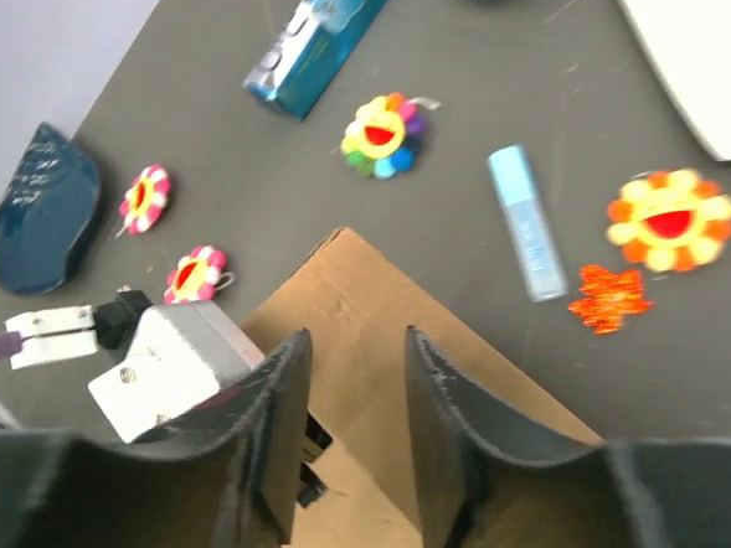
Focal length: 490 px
Looking at point (279, 8) and point (561, 330), the camera sits closer to point (561, 330).
The picture puts point (335, 299) at a depth of 181 millimetres.
The estimated depth of point (669, 310) from the camera is 306 millimetres.
From the camera's viewpoint, the closer of point (668, 508) and point (13, 140) is point (668, 508).
Between point (668, 508) and point (289, 35), the distance is 468 millimetres.
The picture puts point (289, 35) at a depth of 431 millimetres.
Straight-line distance, point (13, 140) to point (561, 330): 639 millimetres.
